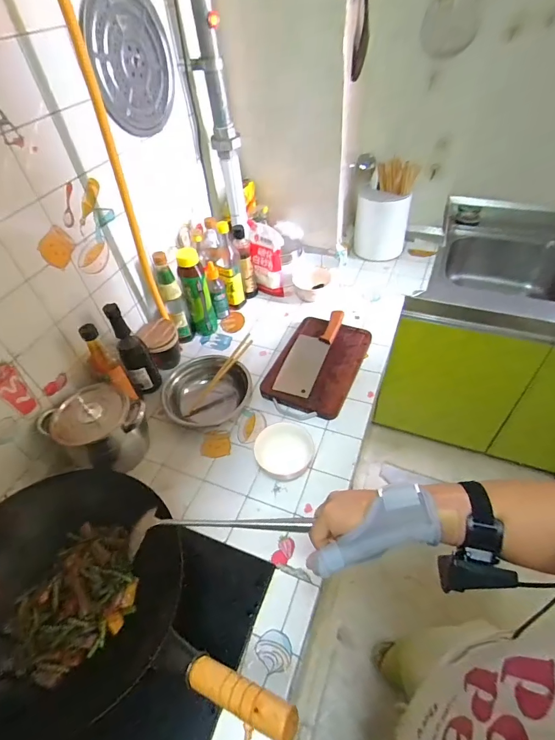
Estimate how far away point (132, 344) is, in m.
0.807
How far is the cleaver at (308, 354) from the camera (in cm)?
93.3
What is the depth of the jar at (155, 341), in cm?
94.7
